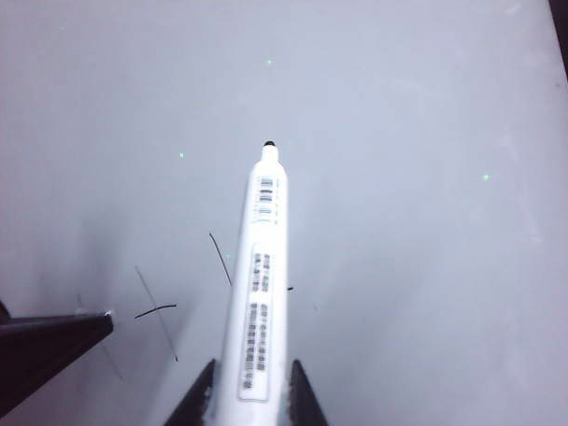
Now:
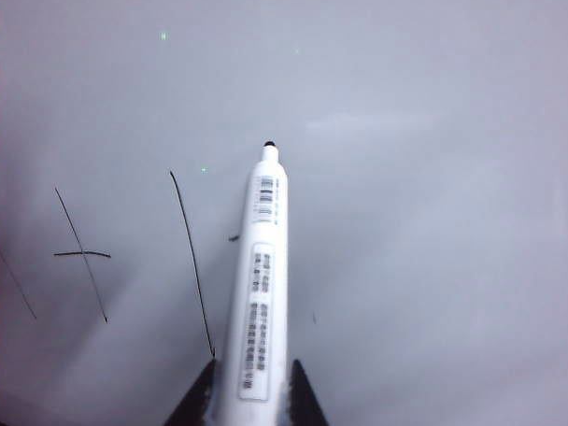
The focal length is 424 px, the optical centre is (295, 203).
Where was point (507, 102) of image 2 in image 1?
[373, 155]
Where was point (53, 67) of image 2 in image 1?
[130, 188]
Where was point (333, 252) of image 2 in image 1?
[314, 260]
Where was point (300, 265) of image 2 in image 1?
[297, 274]
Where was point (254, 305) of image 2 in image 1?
moved
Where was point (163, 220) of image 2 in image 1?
[208, 269]
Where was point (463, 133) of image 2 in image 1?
[359, 174]
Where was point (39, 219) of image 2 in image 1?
[123, 292]
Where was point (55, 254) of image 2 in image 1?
[136, 317]
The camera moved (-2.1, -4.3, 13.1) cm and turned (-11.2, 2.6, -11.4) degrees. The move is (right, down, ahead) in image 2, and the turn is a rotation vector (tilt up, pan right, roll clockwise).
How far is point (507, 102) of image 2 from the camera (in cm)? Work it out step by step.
Same point in image 1: (373, 155)
Lens distortion: small
With the camera's turn undone = (373, 155) rotated by (11.2, -2.6, 11.4) degrees = (373, 85)
Parallax in x = 373 - 507 = -134 px
Pixels from centre = 373 - 295 = 78 px
Depth = (focal length · move right - pixels from centre · move ahead) / parallax = (424 · (-2.1) - 78 · 13.1) / (-134) = (-890.4 - 1021.8) / (-134) = -1912.2 / (-134) = 14.3 cm
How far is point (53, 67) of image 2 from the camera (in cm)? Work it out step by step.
Same point in image 1: (130, 188)
Lens distortion: small
With the camera's turn undone = (130, 188) rotated by (11.2, -2.6, 11.4) degrees = (116, 66)
Parallax in x = 116 - 53 = 63 px
Pixels from centre = 116 - 295 = -179 px
Depth = (focal length · move right - pixels from centre · move ahead) / parallax = (424 · (-2.1) - (-179) · 13.1) / 63 = (-890.4 - (-2344.9)) / 63 = 1454.5 / 63 = 23.1 cm
